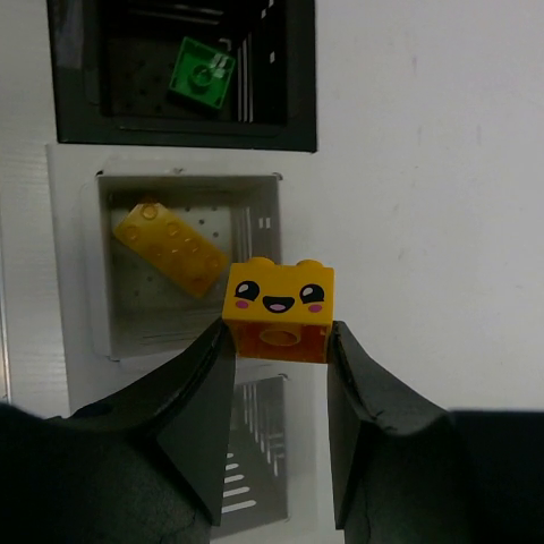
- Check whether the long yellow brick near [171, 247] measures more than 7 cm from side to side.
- no
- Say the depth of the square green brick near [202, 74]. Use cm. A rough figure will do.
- It's 26 cm away.
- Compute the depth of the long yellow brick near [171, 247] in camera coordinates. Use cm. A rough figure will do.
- Depth: 26 cm.
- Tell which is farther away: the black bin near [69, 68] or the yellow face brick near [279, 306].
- I think the black bin.
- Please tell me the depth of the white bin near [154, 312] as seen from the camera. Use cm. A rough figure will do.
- It's about 27 cm away.
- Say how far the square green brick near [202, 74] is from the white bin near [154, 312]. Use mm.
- Straight line: 147 mm.
